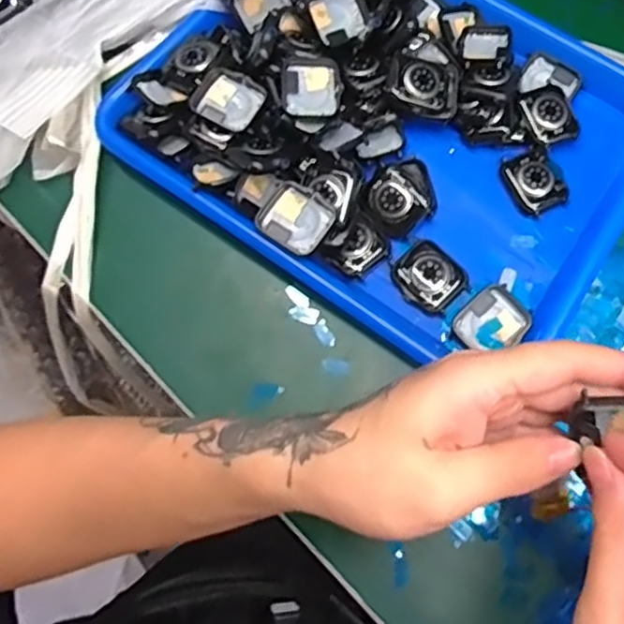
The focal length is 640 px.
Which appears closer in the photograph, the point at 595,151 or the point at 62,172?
the point at 595,151

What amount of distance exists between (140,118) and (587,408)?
1.129ft

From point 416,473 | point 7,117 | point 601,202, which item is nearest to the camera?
point 416,473

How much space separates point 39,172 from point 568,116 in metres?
0.353

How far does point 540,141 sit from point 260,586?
0.352m

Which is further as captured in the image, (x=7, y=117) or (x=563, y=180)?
(x=7, y=117)

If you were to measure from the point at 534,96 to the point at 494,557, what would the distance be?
0.286 m

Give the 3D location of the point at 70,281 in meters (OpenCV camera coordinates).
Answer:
(-0.146, -0.024, 0.445)

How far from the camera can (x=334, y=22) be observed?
421 millimetres

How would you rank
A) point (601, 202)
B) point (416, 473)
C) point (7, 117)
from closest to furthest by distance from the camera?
point (416, 473) < point (601, 202) < point (7, 117)

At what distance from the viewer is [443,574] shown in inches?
14.81

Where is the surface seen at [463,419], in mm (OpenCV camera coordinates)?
(59, 40, 251)

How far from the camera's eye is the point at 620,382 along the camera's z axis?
0.810 ft

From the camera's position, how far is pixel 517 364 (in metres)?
0.248

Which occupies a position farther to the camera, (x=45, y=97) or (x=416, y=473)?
(x=45, y=97)

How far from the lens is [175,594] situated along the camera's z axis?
1.561ft

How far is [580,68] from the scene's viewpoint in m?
0.408

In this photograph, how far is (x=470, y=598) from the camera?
372 mm

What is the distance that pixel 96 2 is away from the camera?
0.430 m

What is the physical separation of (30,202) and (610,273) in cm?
38.3

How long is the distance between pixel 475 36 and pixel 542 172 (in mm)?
114

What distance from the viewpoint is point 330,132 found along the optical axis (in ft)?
1.339

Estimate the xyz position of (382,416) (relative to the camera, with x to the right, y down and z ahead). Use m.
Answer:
(0.030, 0.039, 0.263)
